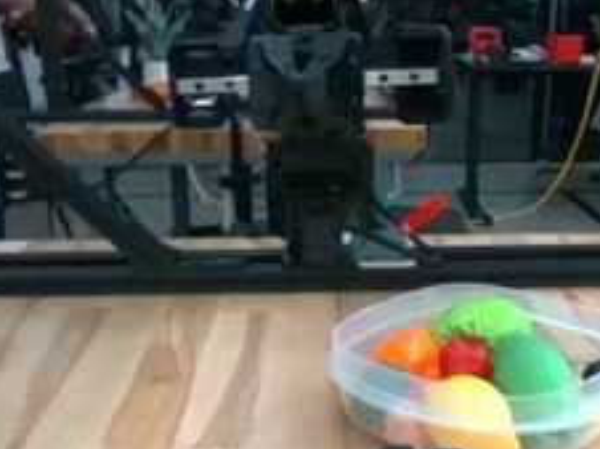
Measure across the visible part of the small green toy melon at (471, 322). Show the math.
Physical span ≈ 5.7 cm
Edges: (436, 322), (529, 322)
Apparent span = 529 - 436 = 93 px
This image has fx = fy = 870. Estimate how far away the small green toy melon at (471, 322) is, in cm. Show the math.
Depth = focal length * physical span / apparent span = 870 * 5.7 / 93 = 53.3 cm
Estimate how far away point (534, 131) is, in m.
4.562
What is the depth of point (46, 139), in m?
1.681
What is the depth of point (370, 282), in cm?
75.0
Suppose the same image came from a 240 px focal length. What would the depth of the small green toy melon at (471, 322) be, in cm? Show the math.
Depth = focal length * physical span / apparent span = 240 * 5.7 / 93 = 14.7 cm
